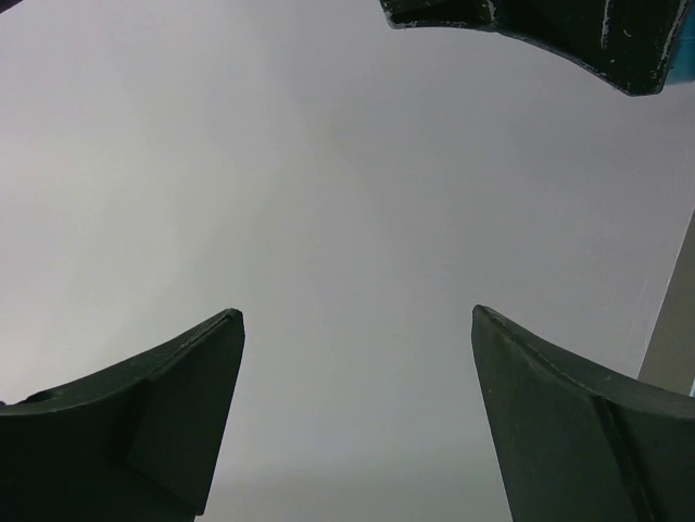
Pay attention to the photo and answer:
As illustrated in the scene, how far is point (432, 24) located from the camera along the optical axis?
0.161m

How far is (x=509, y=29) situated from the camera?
0.160m

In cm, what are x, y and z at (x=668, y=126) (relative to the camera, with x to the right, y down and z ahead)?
(29.2, -12.5, 38.8)

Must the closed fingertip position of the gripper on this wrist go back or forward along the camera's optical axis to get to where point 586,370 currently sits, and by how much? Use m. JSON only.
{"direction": "back", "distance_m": 0.061}

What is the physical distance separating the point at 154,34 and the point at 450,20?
1.465 ft

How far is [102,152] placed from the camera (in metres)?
0.517

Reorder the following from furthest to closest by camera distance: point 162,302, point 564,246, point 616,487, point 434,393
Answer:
1. point 162,302
2. point 434,393
3. point 564,246
4. point 616,487

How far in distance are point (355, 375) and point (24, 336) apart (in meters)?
0.481

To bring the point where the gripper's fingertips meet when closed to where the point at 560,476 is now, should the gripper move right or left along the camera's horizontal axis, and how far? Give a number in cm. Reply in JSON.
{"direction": "right", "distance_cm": 4.0}

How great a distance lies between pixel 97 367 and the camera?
58.3 centimetres

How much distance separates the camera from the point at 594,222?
1.372 feet

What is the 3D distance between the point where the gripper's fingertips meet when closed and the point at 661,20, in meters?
0.156

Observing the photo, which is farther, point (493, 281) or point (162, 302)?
point (162, 302)

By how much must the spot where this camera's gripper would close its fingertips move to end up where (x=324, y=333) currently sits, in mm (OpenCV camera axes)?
(-36, 66, 356)

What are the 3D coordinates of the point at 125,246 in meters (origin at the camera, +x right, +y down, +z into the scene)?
(-0.289, -0.020, 0.535)

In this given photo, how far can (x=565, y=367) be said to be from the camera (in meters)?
0.089

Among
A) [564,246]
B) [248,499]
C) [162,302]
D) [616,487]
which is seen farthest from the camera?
[248,499]

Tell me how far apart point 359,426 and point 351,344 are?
0.109 meters

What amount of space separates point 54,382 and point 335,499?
431 mm

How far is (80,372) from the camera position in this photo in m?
0.591

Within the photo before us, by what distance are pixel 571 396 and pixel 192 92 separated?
0.510 m

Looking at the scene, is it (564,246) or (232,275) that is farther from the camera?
(232,275)

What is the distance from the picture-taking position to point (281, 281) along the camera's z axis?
0.503 meters

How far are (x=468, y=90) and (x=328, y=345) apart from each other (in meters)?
0.318

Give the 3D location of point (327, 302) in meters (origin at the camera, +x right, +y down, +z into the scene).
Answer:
(-0.030, 0.048, 0.497)

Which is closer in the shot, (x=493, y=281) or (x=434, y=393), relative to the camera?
(x=493, y=281)

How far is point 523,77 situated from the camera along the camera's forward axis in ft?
1.330
